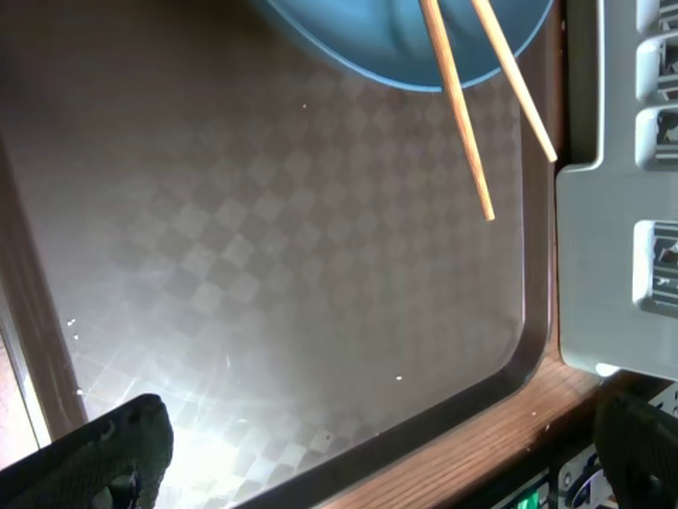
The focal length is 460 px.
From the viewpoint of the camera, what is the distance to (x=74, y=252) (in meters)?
0.184

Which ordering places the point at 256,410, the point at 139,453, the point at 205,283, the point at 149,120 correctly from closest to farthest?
the point at 139,453 → the point at 149,120 → the point at 205,283 → the point at 256,410

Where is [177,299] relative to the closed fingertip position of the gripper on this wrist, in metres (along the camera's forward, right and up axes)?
(0.110, -0.077, 0.015)

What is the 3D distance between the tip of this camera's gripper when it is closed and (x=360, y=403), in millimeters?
176

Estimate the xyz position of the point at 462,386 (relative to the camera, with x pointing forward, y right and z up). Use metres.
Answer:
(0.304, 0.084, -0.089)

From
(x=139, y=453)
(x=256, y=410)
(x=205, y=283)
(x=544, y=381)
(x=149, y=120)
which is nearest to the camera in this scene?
(x=139, y=453)

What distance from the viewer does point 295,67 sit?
214mm

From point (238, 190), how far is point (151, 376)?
89 mm

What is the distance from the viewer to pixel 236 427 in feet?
0.747

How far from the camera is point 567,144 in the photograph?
32.5 centimetres

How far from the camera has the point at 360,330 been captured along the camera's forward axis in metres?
0.255

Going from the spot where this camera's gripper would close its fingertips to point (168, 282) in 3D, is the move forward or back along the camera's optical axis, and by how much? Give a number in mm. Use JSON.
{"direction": "forward", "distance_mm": 107}

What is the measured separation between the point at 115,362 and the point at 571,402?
0.356 metres

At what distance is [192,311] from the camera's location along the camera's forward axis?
209 millimetres

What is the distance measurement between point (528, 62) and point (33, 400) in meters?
0.310

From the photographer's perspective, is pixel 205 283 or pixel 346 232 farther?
pixel 346 232

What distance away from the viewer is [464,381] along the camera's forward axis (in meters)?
0.304

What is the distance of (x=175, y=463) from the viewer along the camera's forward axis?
0.215 metres

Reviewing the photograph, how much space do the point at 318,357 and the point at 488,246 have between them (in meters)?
0.134

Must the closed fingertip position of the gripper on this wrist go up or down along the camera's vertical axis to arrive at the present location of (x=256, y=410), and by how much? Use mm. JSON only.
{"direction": "down", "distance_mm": 44}

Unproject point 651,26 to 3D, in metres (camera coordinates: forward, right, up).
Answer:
(0.260, 0.189, 0.138)

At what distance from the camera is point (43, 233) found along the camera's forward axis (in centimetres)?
17.8

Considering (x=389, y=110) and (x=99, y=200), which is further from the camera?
(x=389, y=110)

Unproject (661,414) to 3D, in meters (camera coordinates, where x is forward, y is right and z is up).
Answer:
(0.074, 0.056, -0.028)

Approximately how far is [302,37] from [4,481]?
0.495 feet

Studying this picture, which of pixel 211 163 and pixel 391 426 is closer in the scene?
pixel 211 163
